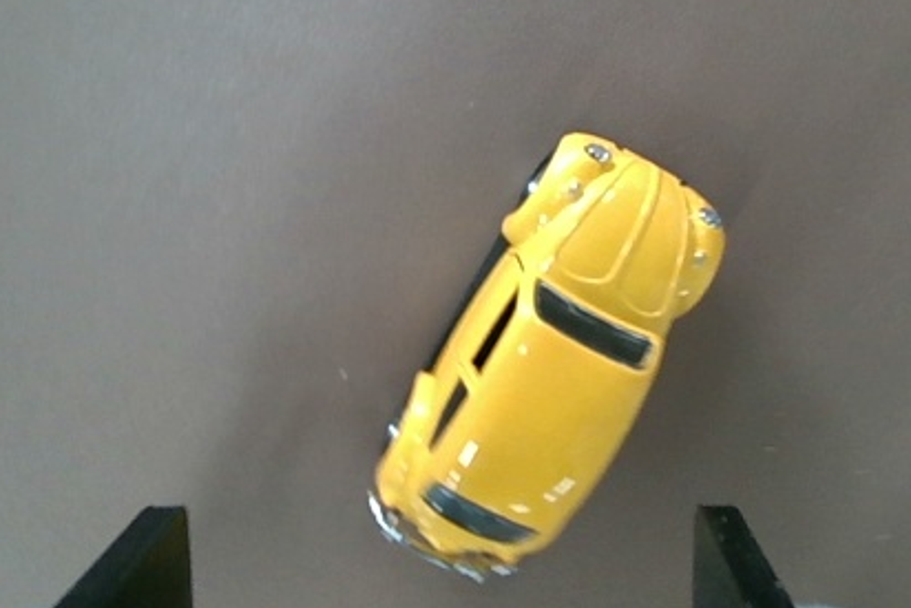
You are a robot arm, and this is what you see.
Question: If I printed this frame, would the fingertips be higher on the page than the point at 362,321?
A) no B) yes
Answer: A

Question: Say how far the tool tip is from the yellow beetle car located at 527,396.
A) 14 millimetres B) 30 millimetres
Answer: B

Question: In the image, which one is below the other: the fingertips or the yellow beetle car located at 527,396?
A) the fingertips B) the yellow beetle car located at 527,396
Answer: A

